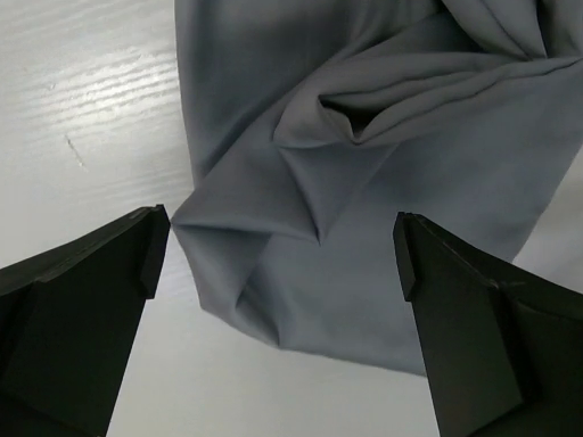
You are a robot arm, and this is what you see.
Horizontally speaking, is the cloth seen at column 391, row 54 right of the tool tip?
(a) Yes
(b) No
(a) Yes
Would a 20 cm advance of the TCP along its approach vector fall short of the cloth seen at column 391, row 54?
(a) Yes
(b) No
(b) No
